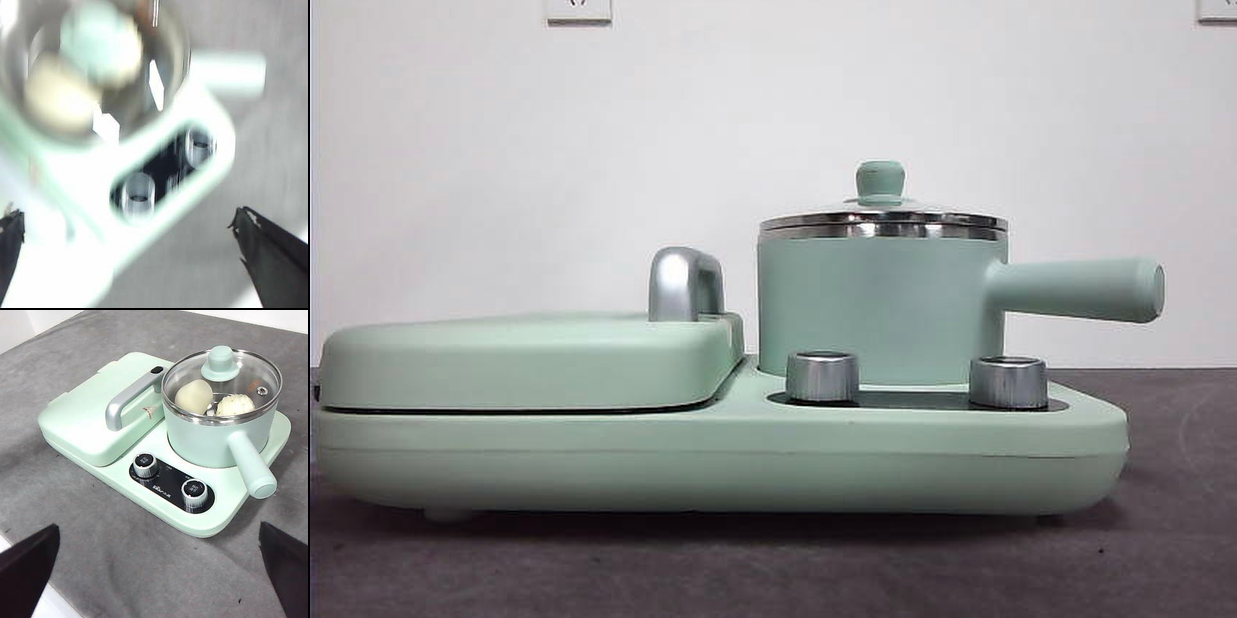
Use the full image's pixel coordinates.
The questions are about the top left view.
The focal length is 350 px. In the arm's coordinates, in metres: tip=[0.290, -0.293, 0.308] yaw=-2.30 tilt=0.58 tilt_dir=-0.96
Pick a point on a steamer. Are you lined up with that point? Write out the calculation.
Steamer: pixel (88, 51)
Where the gripper would land: (100, 213)
Error right in the picture ~ -0.016 m
Error up in the picture ~ 0.109 m
Picture right, in the arm's axes = (cos(yaw), sin(yaw)) = (cos(-2.30), sin(-2.30)) = (-0.666, -0.746)
Picture up, in the arm's axes = (-sin(yaw), cos(yaw)) = (0.746, -0.666)
Move = error right * picture right + error up * picture up = -0.016 * (-0.666, -0.746) + 0.109 * (0.746, -0.666) = (0.092, -0.061) m
Target = tip + move = (0.290, -0.293) + (0.092, -0.061) = (0.382, -0.354) m
Length of the move = sqrt(0.092**2 + (-0.061)**2) = 0.110 m
Lined up (within 0.02 m)? 0.110 >= 0.02, so no
